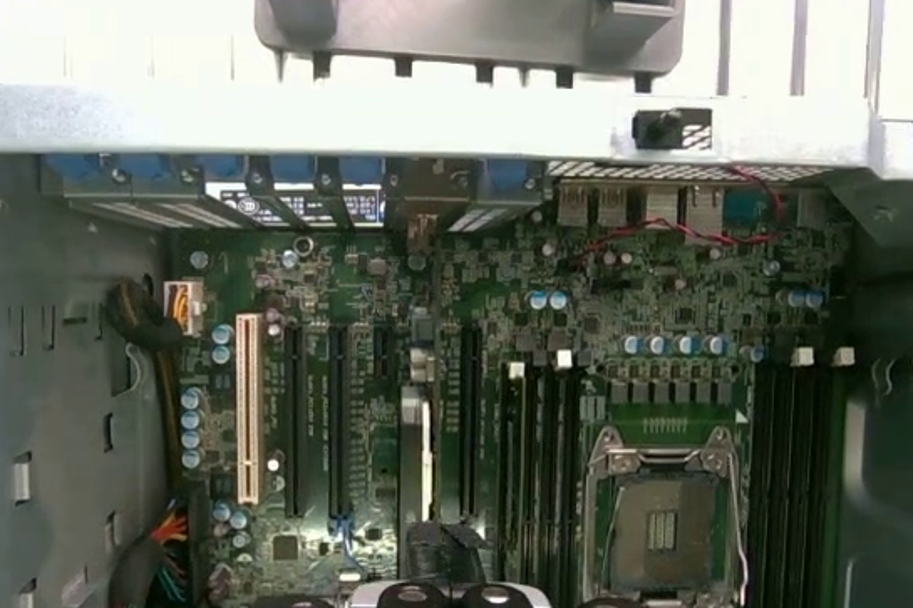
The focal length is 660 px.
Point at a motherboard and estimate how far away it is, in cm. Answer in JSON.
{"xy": [536, 381], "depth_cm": 30.8}
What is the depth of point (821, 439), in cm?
31.9
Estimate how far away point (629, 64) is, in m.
0.32
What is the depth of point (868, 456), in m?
0.31
